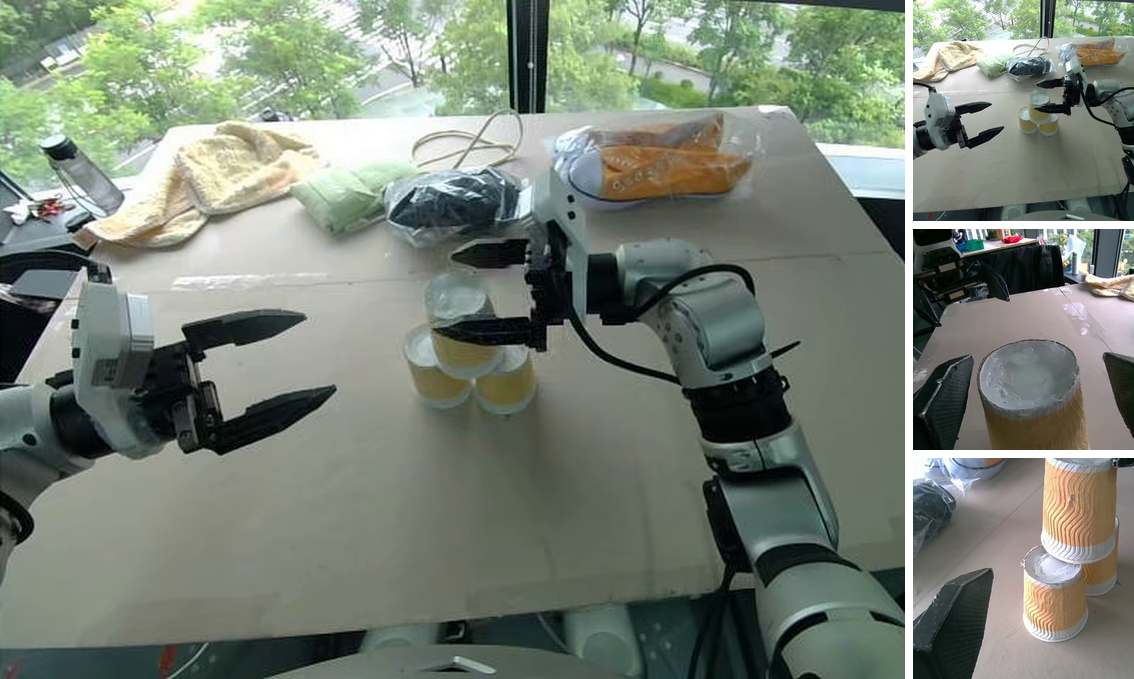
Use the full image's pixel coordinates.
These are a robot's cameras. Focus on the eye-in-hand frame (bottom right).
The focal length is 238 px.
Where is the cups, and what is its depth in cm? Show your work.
Position in the image: (1079, 506)
Opposite edges: (1043, 499), (1115, 501)
Apparent size = sqrt((1115 - 1043)**2 + (501 - 499)**2) = 72 px
Physical size ~ 6.0 cm
Distance from the camera = focal length * physical size / apparent size = 238 * 6.0 / 72 = 19.8 cm
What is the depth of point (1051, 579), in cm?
20.4
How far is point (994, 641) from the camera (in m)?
0.25
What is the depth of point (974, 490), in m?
0.48
